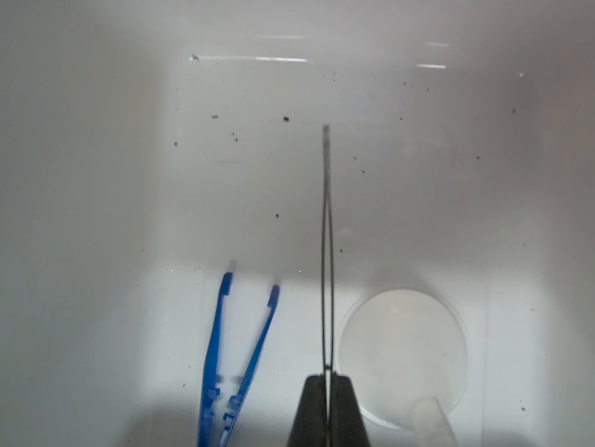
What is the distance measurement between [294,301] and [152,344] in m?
0.074

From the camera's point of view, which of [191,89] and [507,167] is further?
[191,89]

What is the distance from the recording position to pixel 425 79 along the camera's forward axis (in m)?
0.143

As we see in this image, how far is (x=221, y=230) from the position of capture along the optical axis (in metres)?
0.158

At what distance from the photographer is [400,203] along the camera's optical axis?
0.143 m

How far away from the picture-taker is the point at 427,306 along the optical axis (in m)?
0.141

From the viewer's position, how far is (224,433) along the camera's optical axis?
0.155 metres

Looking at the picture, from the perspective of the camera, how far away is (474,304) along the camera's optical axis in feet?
0.451

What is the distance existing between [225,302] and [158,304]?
1.34 inches

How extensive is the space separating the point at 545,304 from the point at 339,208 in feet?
0.336

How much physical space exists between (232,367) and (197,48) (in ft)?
0.482

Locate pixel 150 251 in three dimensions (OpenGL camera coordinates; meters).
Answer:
(-0.072, -0.013, -0.163)

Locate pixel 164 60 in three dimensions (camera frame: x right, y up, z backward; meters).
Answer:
(-0.065, 0.076, -0.161)

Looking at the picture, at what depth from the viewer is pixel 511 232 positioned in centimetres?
13.5

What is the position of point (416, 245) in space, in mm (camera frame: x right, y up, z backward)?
(57, -10, -142)

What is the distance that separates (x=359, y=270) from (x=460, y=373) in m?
0.064

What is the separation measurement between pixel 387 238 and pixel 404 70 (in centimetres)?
7.6

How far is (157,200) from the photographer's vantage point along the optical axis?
6.39 inches

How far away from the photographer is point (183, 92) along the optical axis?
0.524 feet
